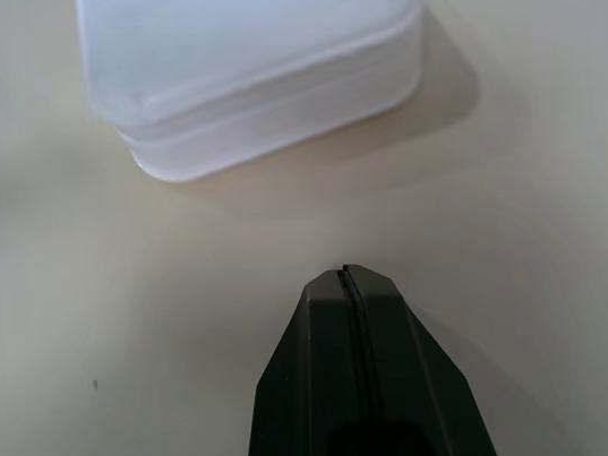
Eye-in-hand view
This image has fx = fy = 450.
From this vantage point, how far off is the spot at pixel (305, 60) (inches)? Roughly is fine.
3 inches
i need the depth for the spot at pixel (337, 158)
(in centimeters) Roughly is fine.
11 centimeters
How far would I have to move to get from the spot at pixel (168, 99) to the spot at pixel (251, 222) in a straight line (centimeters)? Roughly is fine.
3 centimeters
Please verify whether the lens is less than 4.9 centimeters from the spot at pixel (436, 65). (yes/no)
no
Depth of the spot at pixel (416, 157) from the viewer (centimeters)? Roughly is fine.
10 centimeters
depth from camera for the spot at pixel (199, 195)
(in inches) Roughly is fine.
4 inches
